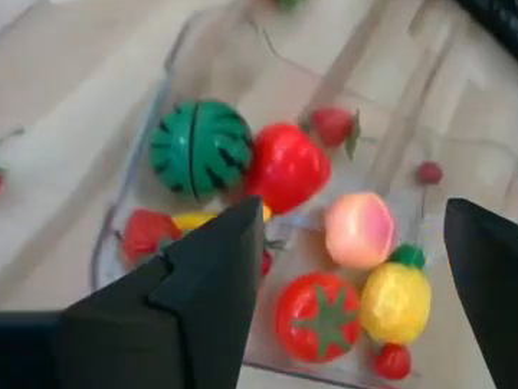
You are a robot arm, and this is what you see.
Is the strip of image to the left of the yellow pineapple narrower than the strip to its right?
no
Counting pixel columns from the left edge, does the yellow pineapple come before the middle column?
no
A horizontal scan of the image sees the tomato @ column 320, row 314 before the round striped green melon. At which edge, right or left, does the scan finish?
left
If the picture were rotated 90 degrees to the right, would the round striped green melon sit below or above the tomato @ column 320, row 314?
above
